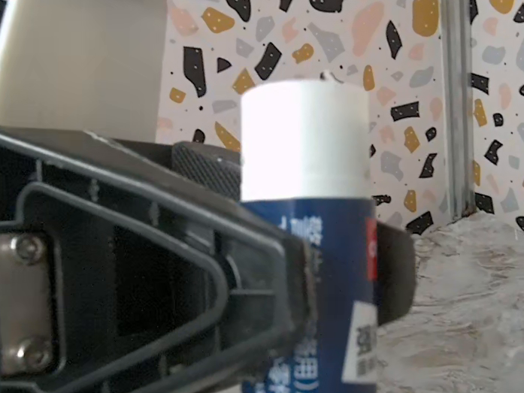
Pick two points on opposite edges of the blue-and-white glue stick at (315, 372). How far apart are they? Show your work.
True size ≈ 1.8 cm
Endpoints: (266, 373), (375, 372)
Size in the image = √((375 − 266)² + (373 − 372)²) = 109 px
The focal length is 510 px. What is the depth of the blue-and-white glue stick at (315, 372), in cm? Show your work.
Distance from the camera = focal length × true size / size in the image = 510 × 1.8 / 109 = 8.4 cm
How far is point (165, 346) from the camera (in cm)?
8.8
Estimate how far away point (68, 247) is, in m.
0.108
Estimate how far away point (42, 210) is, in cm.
10.6
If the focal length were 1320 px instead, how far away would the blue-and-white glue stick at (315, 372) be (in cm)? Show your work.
Distance from the camera = focal length × true size / size in the image = 1320 × 1.8 / 109 = 21.8 cm
